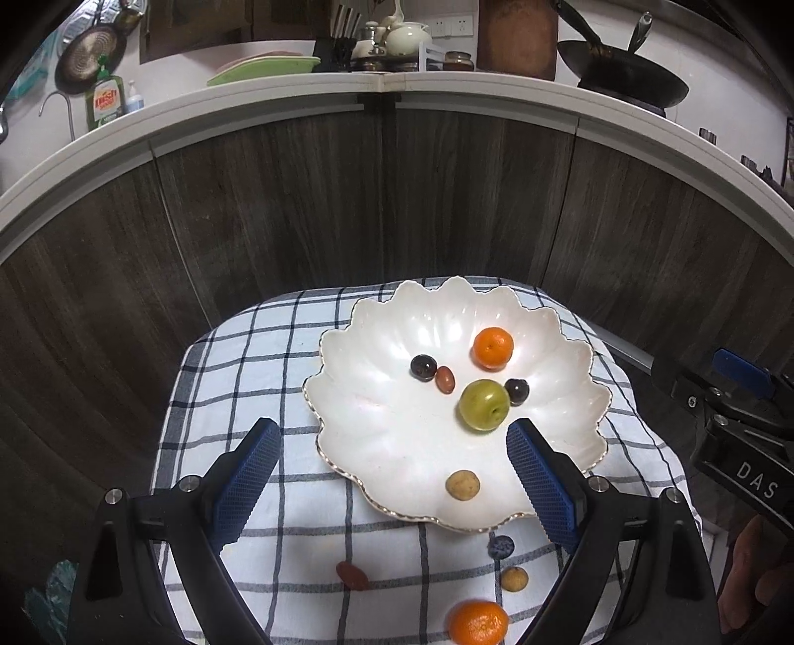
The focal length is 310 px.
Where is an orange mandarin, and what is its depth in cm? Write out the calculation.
Position in the image: (492, 347)
Endpoints: (486, 370), (499, 327)
Size in the image = sqrt((499 - 486)^2 + (370 - 327)^2) = 45 px
True size: about 5.0 cm
Depth = focal length * true size / size in the image = 310 * 5.0 / 45 = 34.4 cm
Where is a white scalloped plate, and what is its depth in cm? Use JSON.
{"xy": [397, 446], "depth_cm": 27.4}
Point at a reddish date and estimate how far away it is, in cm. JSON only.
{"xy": [445, 379], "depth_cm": 31.4}
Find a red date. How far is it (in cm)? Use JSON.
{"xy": [352, 575], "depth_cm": 18.1}
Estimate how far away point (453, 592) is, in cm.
17.7
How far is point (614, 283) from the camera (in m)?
0.41
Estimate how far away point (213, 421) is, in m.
0.29
